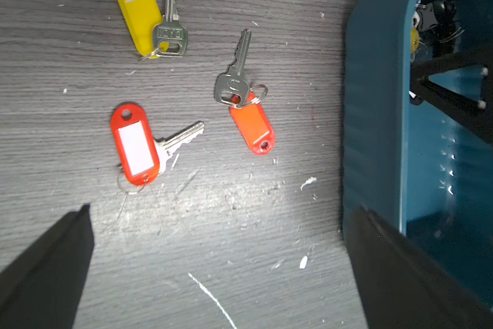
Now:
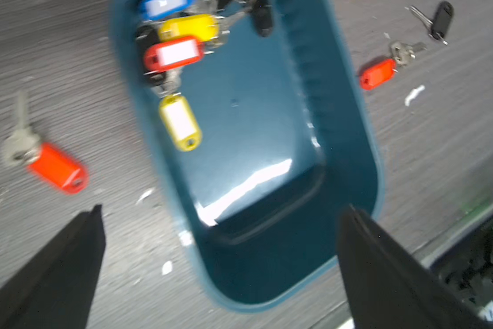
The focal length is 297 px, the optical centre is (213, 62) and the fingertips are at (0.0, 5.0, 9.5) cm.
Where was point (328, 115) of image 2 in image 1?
[478, 167]
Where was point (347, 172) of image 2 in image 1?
[482, 229]
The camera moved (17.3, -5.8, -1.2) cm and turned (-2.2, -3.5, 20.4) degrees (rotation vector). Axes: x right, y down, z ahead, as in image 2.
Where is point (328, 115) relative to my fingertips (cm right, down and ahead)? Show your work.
Match in image 1: (478, 167)
Lens distortion: small
With the camera's turn undone = (478, 167) rotated by (2.2, 3.5, -20.4) degrees = (530, 54)
Shift in x = 530 - 328 = 202 px
Pixels from centre = 530 - 213 = 317 px
Depth = (focal length × move right - pixels from centre × move ahead) / shift = (297 × 17.3 - 317 × (-1.2)) / 202 = (5138.1 - (-380.4)) / 202 = 5518.5 / 202 = 27.3 cm
Right of the camera ≈ 10.6 cm
Down from the camera ≈ 4.6 cm
From the fingertips = (right, down, depth) - fingertips = (10.6, 4.6, 27.3) - (0.0, 5.0, 9.5) = (10.6, -0.4, 17.8) cm
Between the fingers? no
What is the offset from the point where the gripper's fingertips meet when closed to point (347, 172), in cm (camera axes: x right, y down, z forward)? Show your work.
Match in image 1: (482, 229)
Lens distortion: small
With the camera's turn undone = (482, 229) rotated by (2.2, 3.5, -20.4) degrees = (555, 113)
Shift in x = 555 - 347 = 208 px
Pixels from centre = 555 - 213 = 342 px
Depth = (focal length × move right - pixels from centre × move ahead) / shift = (297 × 17.3 - 342 × (-1.2)) / 208 = (5138.1 - (-410.4)) / 208 = 5548.5 / 208 = 26.7 cm
Right of the camera ≈ 12.1 cm
Down from the camera ≈ 9.3 cm
From the fingertips = (right, down, depth) - fingertips = (12.1, 9.3, 26.7) - (0.0, 5.0, 9.5) = (12.1, 4.3, 17.2) cm
Between the fingers? no
